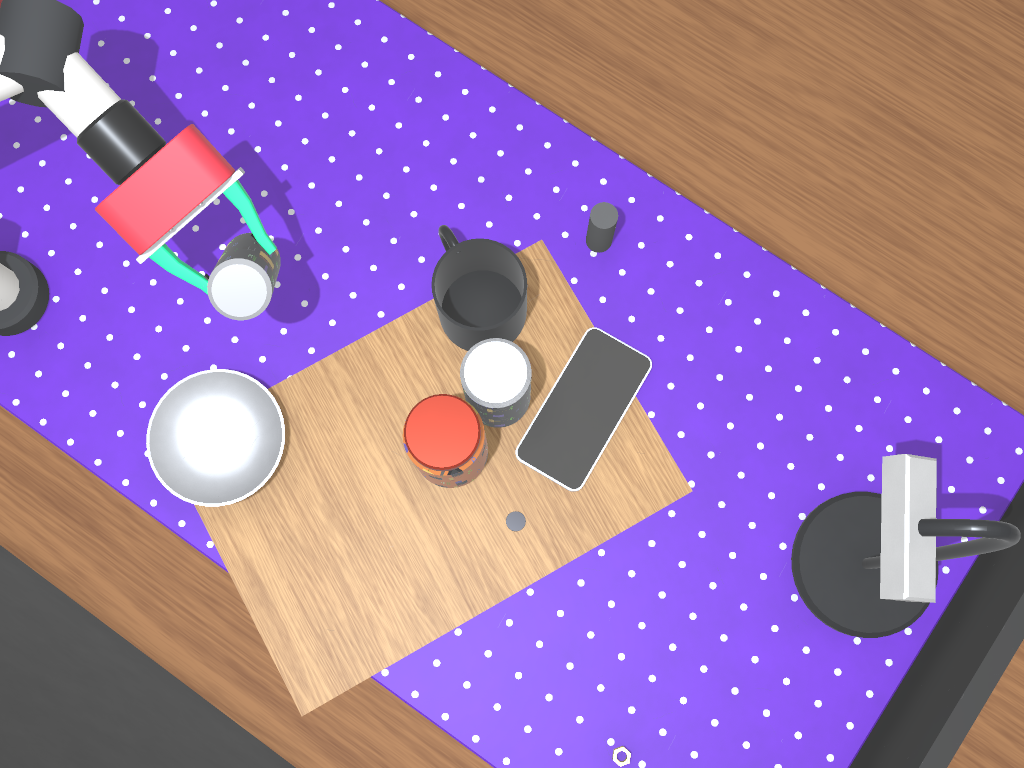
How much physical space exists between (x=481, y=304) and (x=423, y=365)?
0.287ft

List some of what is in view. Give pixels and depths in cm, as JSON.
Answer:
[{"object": "phone", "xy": [583, 409], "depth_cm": 112.7}, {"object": "mug", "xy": [479, 290], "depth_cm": 115.7}]

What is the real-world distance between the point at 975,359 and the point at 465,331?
133.8 cm

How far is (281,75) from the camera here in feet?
3.974

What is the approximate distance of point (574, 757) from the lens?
3.510 ft

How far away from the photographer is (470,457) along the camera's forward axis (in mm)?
995

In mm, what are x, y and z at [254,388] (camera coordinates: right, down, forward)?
(-260, 5, 1122)

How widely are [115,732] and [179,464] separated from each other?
1.875ft

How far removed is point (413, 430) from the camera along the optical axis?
3.267ft

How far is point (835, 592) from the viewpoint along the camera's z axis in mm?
1081

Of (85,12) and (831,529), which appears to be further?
(85,12)

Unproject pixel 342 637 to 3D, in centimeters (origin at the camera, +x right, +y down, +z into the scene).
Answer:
(-16.7, 25.0, 109.3)

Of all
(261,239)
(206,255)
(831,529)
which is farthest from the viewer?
(206,255)

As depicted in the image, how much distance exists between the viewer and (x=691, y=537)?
1110 mm

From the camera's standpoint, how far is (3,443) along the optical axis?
2.036 meters

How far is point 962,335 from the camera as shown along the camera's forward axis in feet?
6.763

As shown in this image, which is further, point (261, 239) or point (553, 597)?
point (553, 597)

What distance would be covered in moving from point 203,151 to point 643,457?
514 mm
